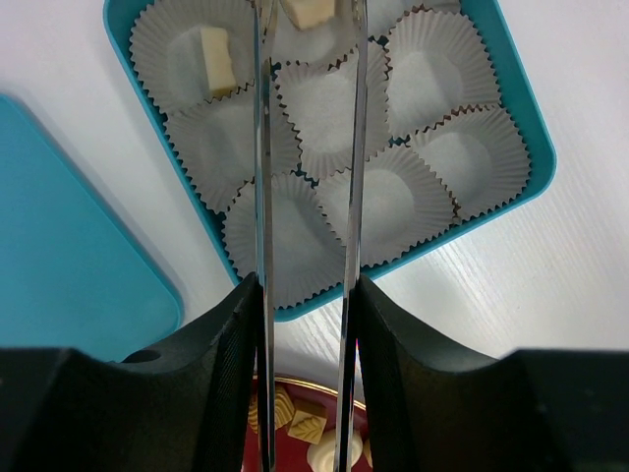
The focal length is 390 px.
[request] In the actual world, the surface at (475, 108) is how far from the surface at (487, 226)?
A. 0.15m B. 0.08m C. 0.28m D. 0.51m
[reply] B. 0.08m
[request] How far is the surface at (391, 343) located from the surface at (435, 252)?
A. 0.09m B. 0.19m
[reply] B. 0.19m
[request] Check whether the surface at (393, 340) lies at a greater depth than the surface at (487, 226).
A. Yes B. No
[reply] B. No
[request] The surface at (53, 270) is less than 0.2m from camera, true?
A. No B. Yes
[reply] A. No
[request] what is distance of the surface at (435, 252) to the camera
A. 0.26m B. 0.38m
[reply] A. 0.26m
